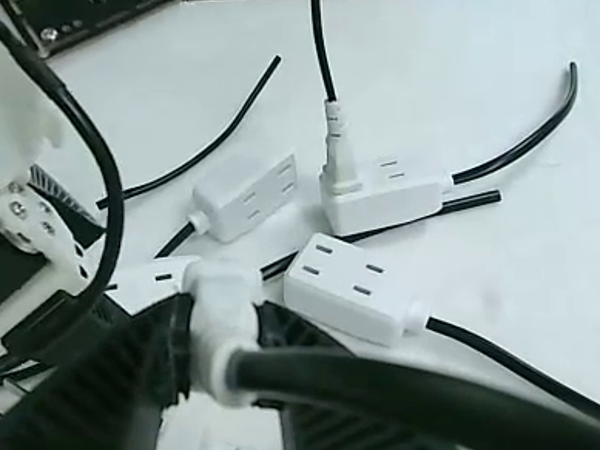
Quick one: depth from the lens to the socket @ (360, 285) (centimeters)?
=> ~26 cm.
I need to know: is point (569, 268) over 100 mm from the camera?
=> Yes.
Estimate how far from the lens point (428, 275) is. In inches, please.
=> ~11 in.
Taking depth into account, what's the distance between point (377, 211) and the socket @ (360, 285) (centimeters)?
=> ~4 cm.
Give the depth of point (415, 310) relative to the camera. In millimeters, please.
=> ~257 mm.
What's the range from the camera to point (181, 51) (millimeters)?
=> ~410 mm.
